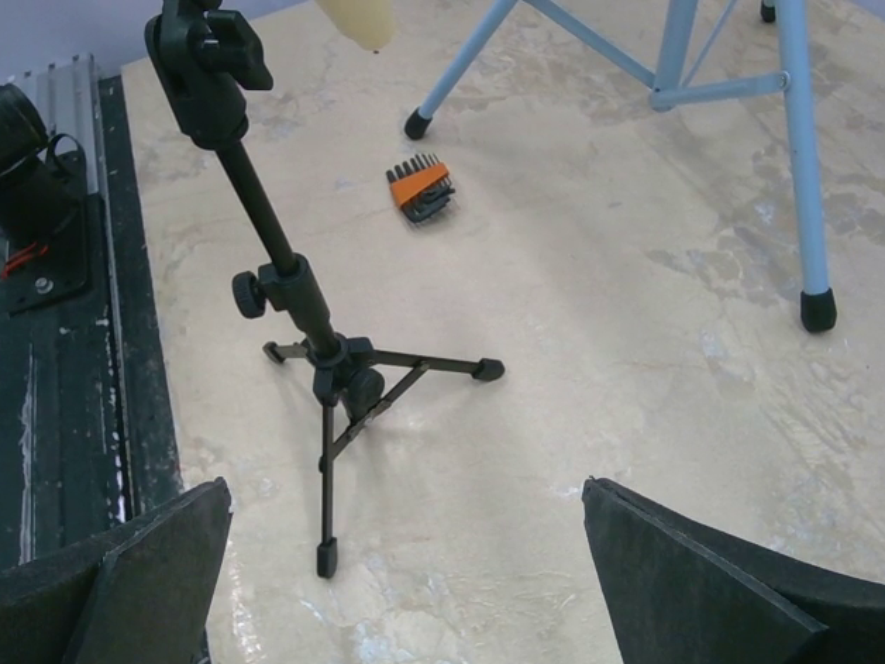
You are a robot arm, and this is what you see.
With the camera unmoved, the horizontal direction the tripod at column 203, row 41 must move in to be centred is right.
Looking at the thin shaft at column 236, row 162, you'd find the gripper off to the right in this shot.
For the thin shaft at column 236, row 162 versus the tripod at column 203, row 41 in the camera frame, the vertical direction is down.
